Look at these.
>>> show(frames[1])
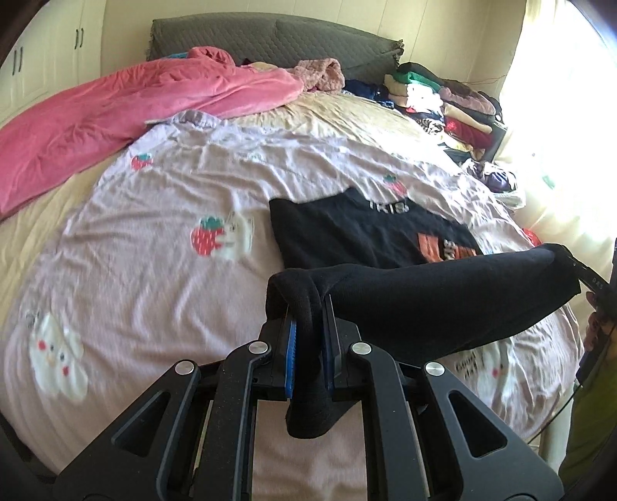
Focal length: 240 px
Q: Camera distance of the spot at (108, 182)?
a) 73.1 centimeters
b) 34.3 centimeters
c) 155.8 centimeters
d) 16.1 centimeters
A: b
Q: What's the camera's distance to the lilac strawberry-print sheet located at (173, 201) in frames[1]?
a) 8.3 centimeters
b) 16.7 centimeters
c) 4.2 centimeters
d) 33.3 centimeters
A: d
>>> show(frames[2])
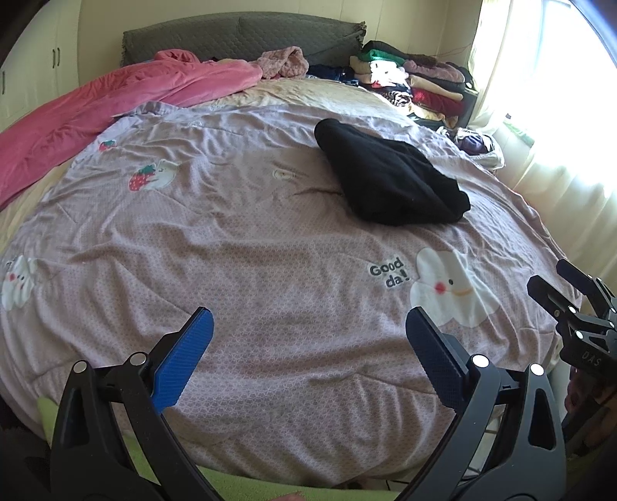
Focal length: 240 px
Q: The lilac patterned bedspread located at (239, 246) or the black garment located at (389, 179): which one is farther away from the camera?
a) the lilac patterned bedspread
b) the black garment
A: b
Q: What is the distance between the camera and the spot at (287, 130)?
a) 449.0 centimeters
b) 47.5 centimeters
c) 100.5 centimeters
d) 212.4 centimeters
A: b
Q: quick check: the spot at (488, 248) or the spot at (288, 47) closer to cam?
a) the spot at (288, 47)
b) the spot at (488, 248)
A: b
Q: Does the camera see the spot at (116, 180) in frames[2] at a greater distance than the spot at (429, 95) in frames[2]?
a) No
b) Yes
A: a
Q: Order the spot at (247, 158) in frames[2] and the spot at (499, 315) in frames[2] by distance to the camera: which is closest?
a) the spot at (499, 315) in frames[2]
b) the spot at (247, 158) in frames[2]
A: a
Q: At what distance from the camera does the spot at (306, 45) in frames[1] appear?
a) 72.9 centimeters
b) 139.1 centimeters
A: b
